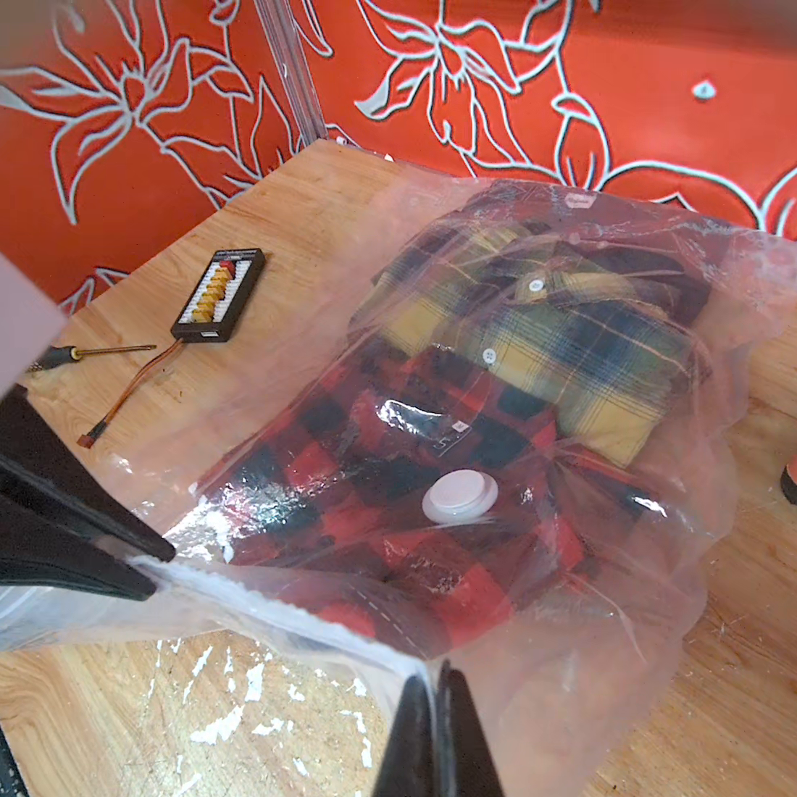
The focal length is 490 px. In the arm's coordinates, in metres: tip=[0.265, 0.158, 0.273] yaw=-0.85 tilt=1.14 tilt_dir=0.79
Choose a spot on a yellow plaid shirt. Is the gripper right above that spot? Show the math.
Yellow plaid shirt: at (583, 353)
Spot straight below the gripper: (499, 796)
Error right in the picture: about 0.090 m
Error up in the picture: about 0.266 m
Picture right, in the arm's axes = (cos(yaw), sin(yaw)) = (cos(-0.85), sin(-0.85)) = (0.660, -0.751)
Picture up, in the arm's axes = (-sin(yaw), cos(yaw)) = (0.751, 0.660)
Move = error right * picture right + error up * picture up = 0.090 * (0.660, -0.751) + 0.266 * (0.751, 0.660) = (0.259, 0.108) m
Target = tip + move = (0.265, 0.158) + (0.259, 0.108) = (0.524, 0.266) m
Length of the move = sqrt(0.259^2 + 0.108^2) = 0.281 m
Lined up (within 0.02 m)? 0.281 >= 0.02, so no
